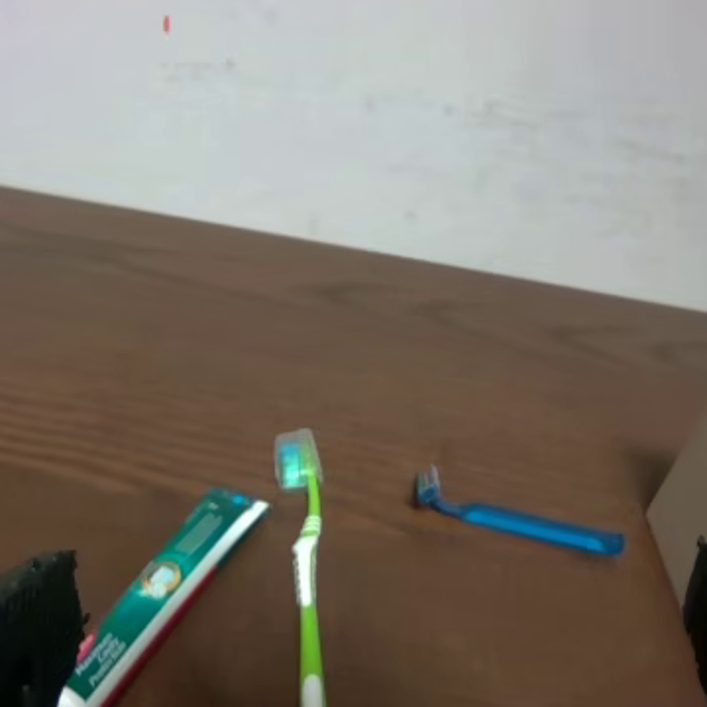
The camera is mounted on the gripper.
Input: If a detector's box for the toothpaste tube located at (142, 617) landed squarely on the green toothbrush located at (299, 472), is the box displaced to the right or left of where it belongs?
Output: Right.
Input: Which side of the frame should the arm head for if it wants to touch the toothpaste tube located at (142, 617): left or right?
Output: Left.
